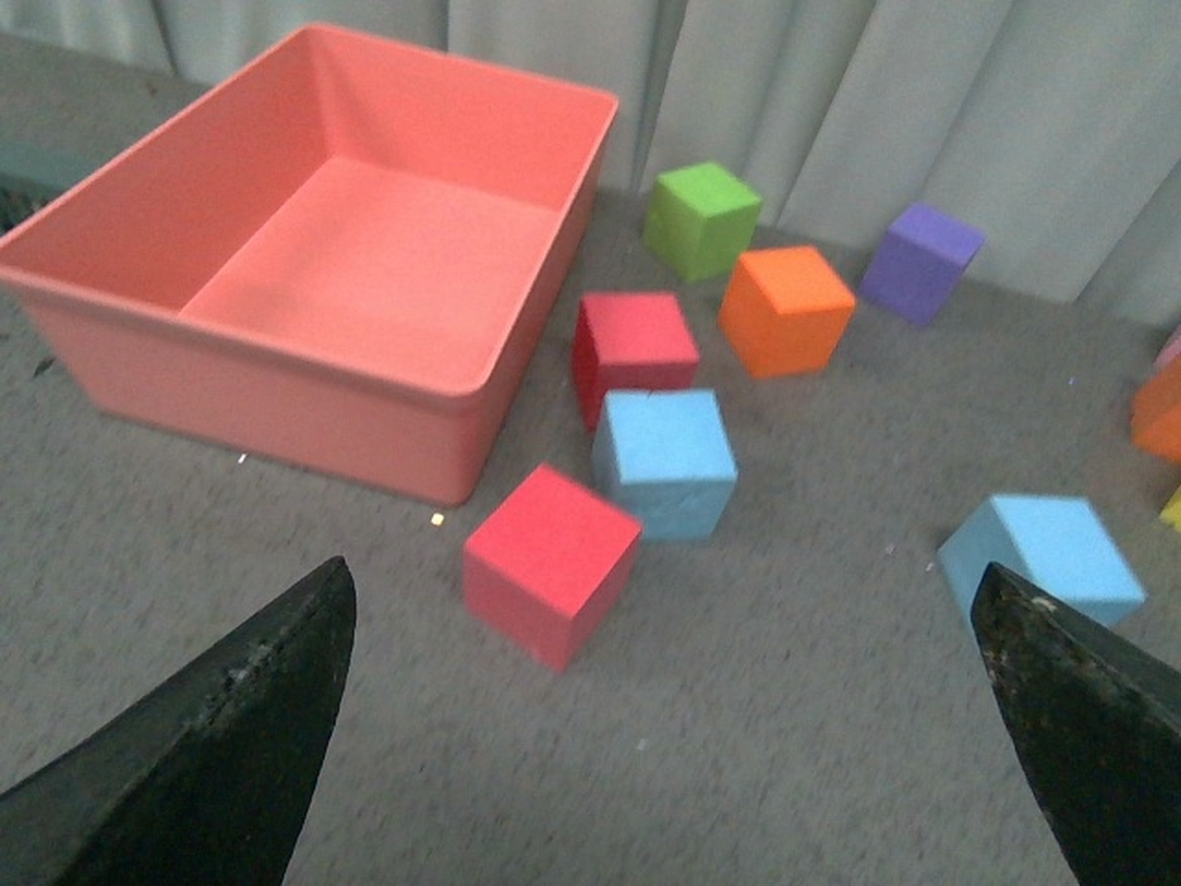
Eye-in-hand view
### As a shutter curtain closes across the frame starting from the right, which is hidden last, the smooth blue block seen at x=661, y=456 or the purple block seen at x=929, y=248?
the smooth blue block

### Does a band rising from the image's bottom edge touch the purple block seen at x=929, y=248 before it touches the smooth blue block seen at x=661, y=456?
no

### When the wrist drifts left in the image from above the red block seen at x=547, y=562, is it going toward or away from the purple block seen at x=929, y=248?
away from

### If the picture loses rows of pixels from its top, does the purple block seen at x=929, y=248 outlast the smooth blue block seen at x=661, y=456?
no

